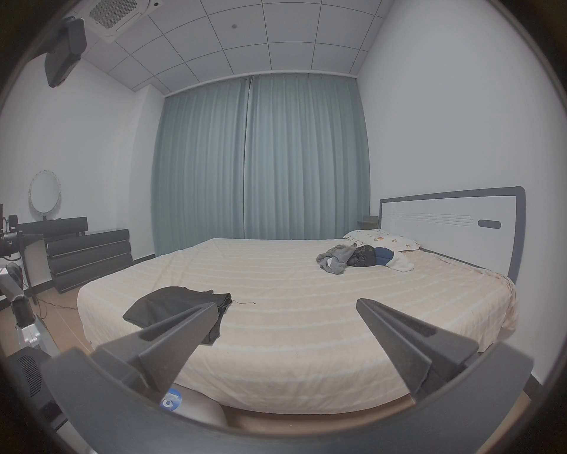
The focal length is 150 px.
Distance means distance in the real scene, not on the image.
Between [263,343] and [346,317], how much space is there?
0.810 feet

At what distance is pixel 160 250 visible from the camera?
207.9 centimetres

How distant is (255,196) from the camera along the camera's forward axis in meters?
1.947

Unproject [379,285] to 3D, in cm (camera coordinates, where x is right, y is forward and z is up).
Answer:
(40.5, 55.9, -24.4)

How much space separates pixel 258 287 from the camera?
592 millimetres

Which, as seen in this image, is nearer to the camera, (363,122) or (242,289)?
(242,289)

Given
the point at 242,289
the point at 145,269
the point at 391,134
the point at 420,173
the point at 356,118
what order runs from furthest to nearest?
the point at 356,118 → the point at 391,134 → the point at 420,173 → the point at 145,269 → the point at 242,289

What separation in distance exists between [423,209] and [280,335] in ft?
4.403

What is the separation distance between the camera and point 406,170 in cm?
114.9

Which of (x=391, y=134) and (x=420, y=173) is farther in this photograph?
(x=391, y=134)

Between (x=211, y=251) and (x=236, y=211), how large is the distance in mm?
936

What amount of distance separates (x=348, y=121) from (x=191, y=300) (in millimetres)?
2511

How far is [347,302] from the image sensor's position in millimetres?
465

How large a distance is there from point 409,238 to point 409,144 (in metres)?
0.868

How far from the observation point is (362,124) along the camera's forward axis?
1.789m

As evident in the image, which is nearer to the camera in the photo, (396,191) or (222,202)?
(396,191)

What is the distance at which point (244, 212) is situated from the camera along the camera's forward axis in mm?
1970

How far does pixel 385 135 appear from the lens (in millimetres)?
1398

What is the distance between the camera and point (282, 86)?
5.821ft

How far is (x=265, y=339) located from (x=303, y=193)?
177.9 cm

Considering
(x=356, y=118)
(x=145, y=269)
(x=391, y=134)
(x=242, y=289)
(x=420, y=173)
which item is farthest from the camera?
(x=356, y=118)

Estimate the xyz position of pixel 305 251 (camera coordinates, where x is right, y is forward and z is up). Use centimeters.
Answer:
(17.7, 117.6, -18.5)

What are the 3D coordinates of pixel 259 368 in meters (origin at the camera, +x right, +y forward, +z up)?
(-0.050, 0.252, -0.298)
